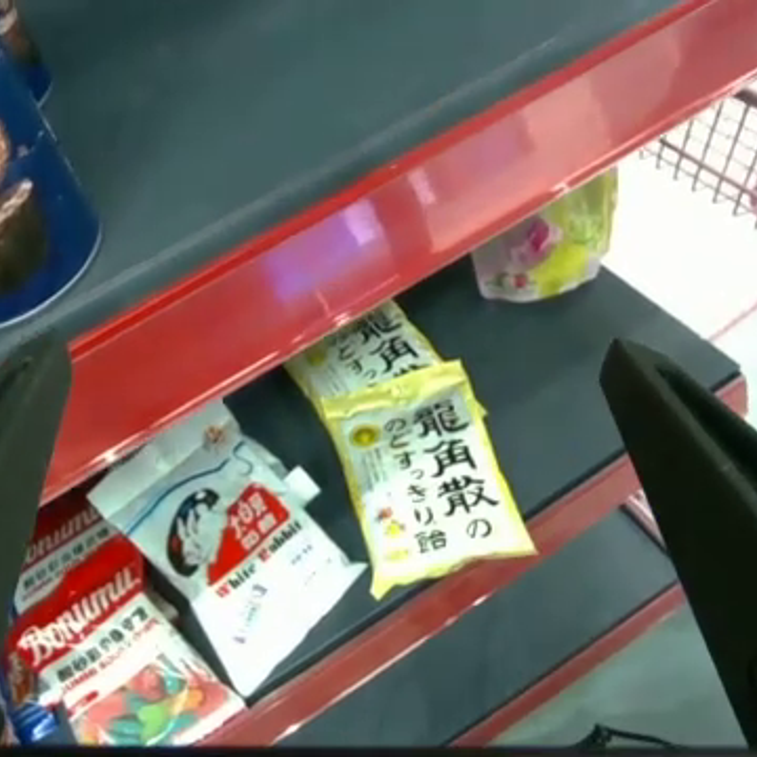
the pale yellow-green packet @ <438, 514> width across:
0.122 m
distance camera to the pale yellow-green packet @ <438, 514>:
0.565 m
